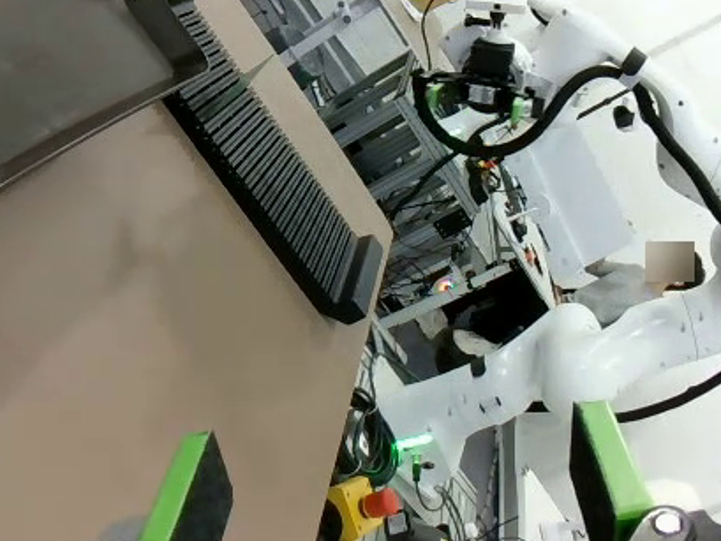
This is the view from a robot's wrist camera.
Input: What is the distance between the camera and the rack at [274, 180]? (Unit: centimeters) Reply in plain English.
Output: Its depth is about 78.2 cm.
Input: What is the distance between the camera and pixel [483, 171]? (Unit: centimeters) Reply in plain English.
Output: Its depth is about 273.2 cm.
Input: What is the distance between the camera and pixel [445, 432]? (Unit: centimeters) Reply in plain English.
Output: Its depth is about 102.0 cm.
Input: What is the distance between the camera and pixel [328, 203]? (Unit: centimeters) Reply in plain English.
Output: Its depth is about 88.6 cm.
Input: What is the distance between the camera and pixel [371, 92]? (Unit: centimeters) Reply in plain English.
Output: Its depth is about 280.6 cm.
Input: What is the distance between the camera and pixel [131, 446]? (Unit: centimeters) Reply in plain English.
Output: Its depth is about 44.8 cm.
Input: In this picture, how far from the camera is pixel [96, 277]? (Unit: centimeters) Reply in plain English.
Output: Roughly 48.9 cm.
